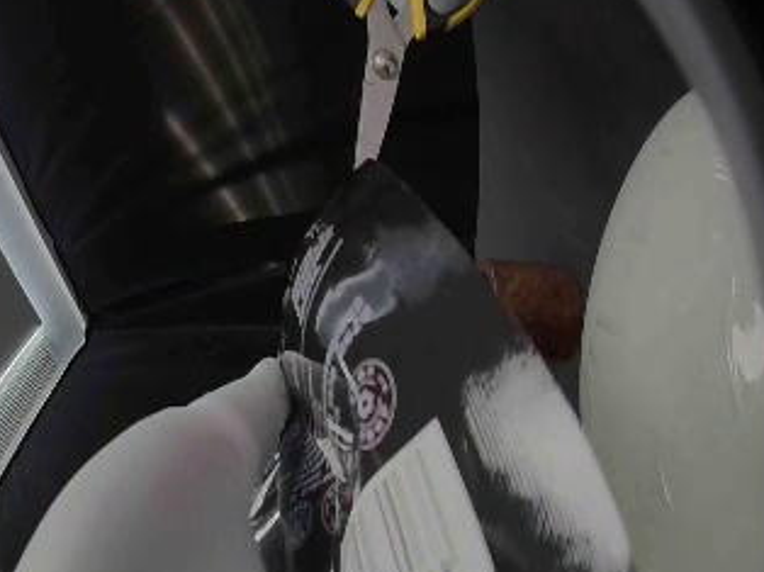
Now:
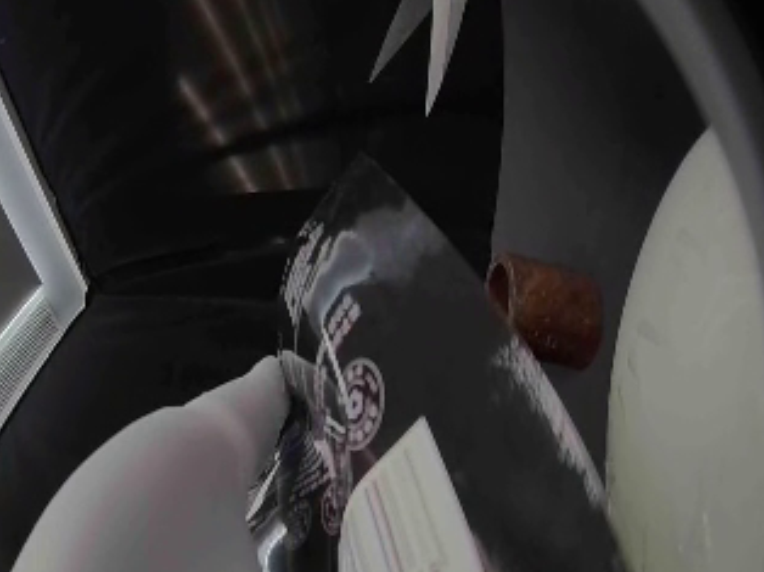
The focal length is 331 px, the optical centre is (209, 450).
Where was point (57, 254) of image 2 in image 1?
[55, 293]
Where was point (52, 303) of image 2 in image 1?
[52, 341]
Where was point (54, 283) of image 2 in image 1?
[54, 322]
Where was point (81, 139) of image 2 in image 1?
[75, 180]
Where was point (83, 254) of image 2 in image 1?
[81, 291]
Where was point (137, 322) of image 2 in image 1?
[136, 355]
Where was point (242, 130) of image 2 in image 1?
[229, 161]
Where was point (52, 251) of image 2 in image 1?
[50, 291]
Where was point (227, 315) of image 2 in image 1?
[224, 342]
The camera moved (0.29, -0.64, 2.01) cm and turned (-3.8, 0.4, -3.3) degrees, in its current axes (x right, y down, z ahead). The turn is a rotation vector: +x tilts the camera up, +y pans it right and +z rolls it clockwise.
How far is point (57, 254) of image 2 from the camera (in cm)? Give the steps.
Match in image 1: (55, 293)
Lens distortion: too large to triangulate
Estimated depth ≈ 149.9 cm
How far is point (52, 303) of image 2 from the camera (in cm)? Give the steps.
Match in image 1: (52, 341)
Lens distortion: too large to triangulate
Estimated depth ≈ 155.0 cm
